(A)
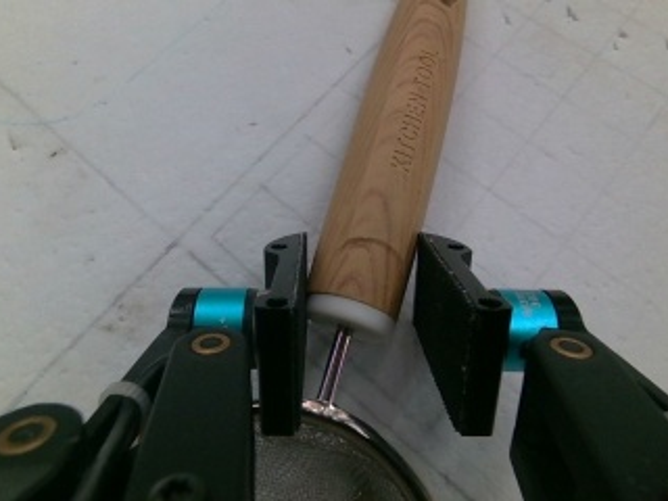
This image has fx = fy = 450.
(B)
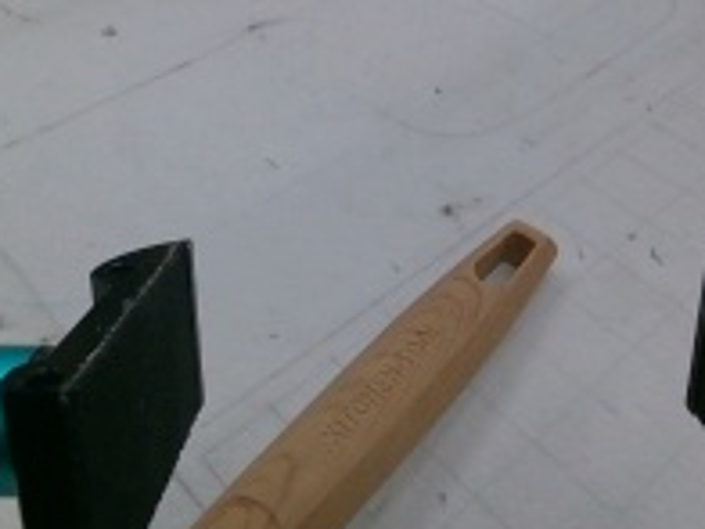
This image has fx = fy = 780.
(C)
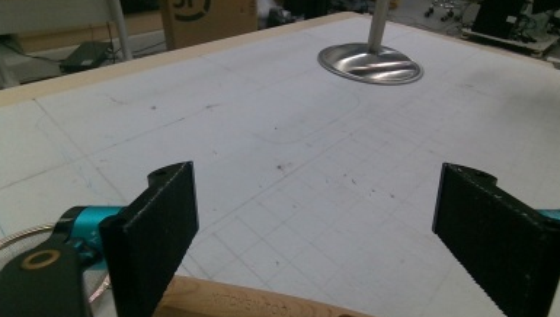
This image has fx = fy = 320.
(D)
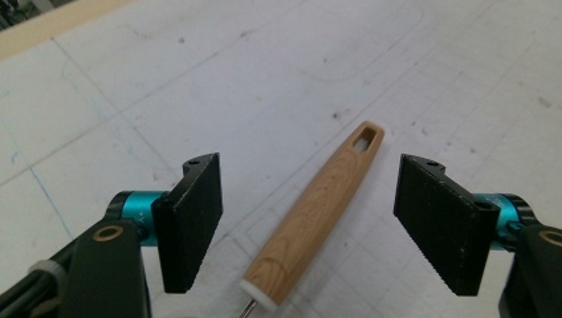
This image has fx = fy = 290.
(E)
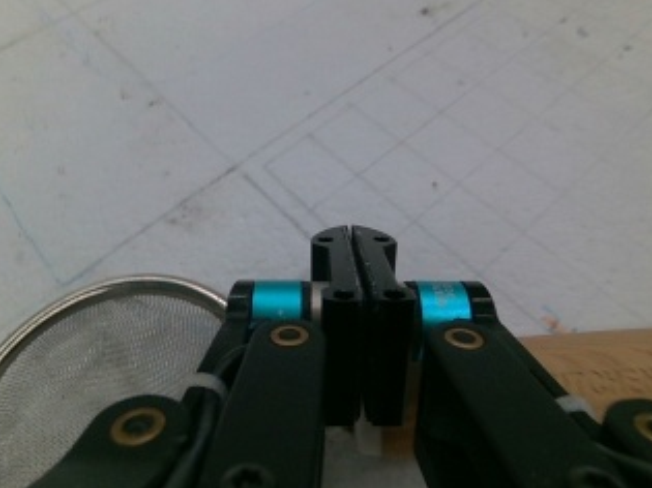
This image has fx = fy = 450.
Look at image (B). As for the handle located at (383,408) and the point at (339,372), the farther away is the point at (339,372).
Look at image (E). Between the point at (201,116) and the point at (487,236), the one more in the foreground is the point at (487,236).
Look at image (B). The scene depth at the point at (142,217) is 22.7 cm.
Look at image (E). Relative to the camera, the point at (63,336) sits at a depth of 10.1 cm.
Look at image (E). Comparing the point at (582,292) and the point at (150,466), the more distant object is the point at (582,292).
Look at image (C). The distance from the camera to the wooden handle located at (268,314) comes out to 14.2 cm.
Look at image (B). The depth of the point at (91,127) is 25.5 cm.
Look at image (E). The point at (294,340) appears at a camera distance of 6.5 cm.
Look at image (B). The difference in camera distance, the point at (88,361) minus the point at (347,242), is -14.5 cm.
